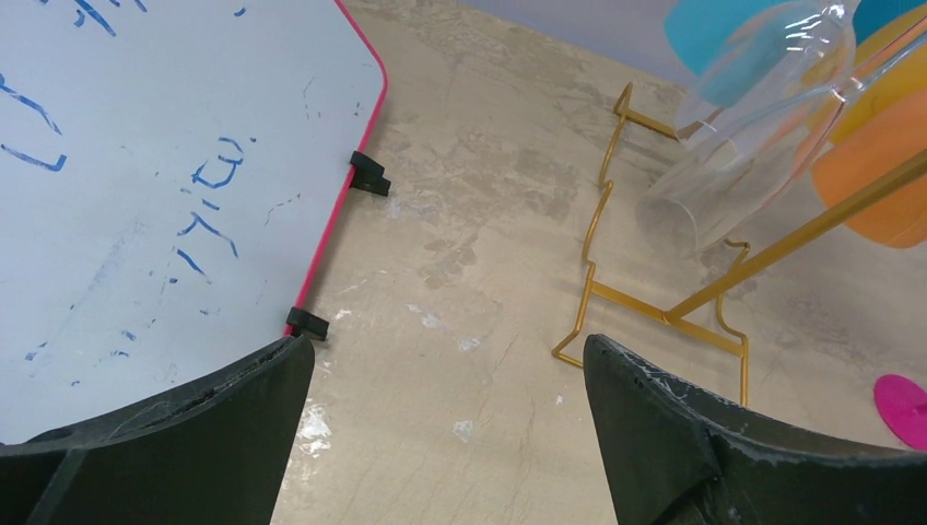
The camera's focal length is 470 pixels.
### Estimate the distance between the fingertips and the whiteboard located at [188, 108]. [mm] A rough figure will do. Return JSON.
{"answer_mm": 248}

